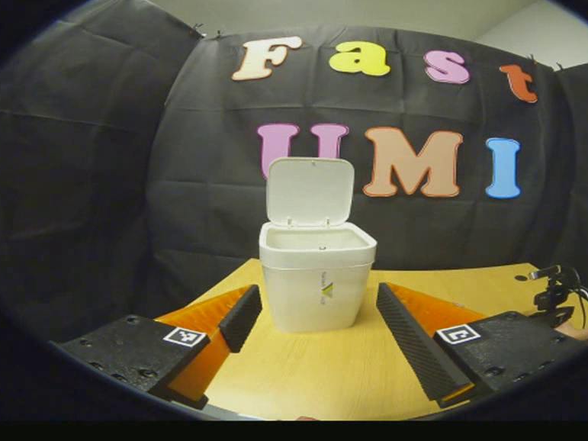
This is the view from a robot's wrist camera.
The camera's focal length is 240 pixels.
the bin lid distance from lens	52 centimeters.
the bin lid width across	19 centimeters.
